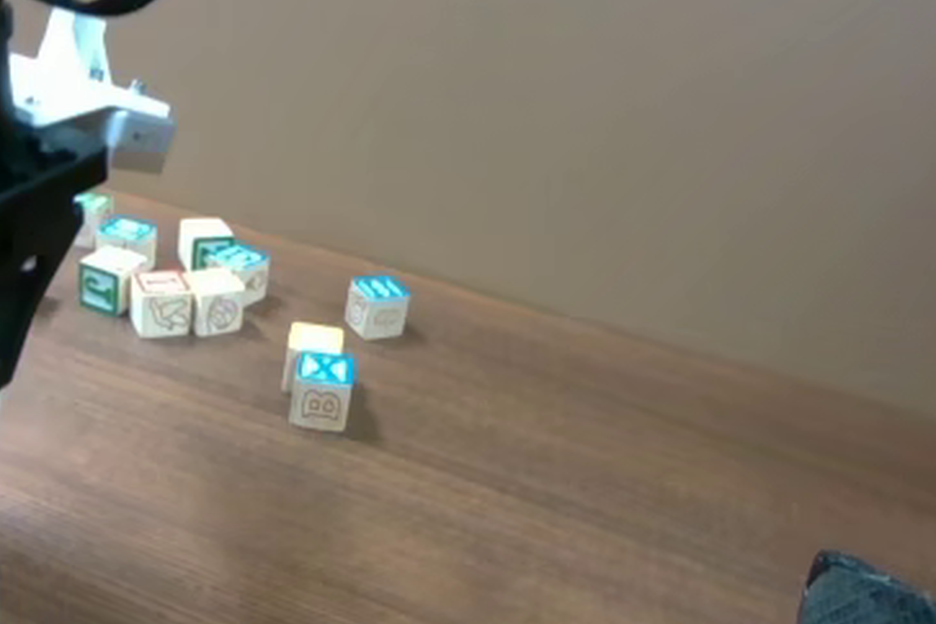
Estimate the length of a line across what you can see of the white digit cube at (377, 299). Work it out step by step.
Actual size ≈ 4.2 cm
Opposite edges: (377, 274), (377, 339)
Size in the image = 339 - 274 = 65 px
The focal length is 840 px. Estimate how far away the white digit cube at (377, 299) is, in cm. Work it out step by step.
Distance = focal length * actual size / size in the image = 840 * 4.2 / 65 = 54.3 cm
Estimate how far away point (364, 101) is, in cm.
62.4
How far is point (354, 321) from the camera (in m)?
0.554
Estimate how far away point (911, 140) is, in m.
0.535
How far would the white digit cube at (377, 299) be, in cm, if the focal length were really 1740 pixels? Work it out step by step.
Distance = focal length * actual size / size in the image = 1740 * 4.2 / 65 = 112.4 cm
